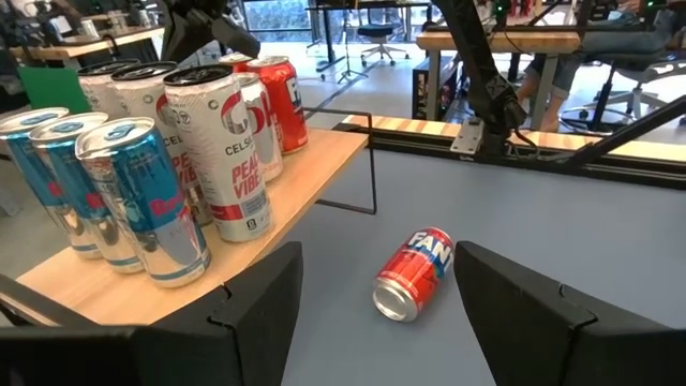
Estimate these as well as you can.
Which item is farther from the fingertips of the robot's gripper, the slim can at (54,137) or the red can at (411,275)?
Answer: red can
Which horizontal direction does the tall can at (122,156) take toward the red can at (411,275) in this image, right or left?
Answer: right
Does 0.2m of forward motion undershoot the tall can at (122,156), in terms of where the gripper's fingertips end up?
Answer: no
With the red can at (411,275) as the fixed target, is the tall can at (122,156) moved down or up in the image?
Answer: down
